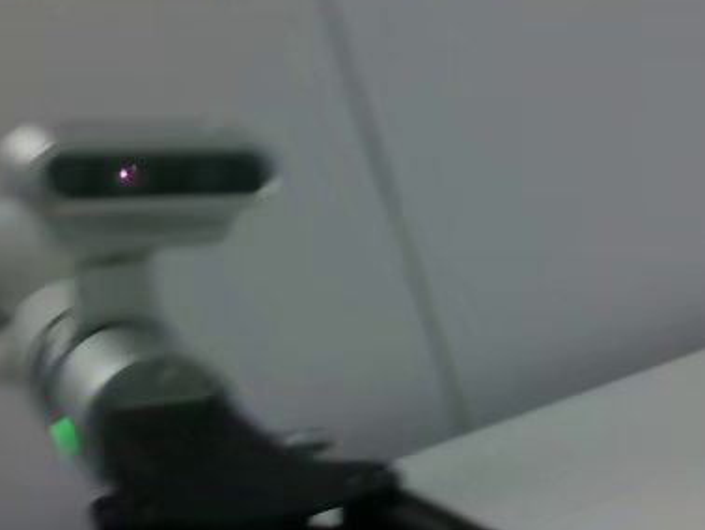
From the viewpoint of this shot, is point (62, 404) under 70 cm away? yes
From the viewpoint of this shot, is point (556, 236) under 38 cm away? no
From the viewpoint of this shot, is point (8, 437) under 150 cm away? yes
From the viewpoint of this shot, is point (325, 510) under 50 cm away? yes
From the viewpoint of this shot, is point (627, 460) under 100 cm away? yes
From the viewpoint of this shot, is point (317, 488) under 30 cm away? no
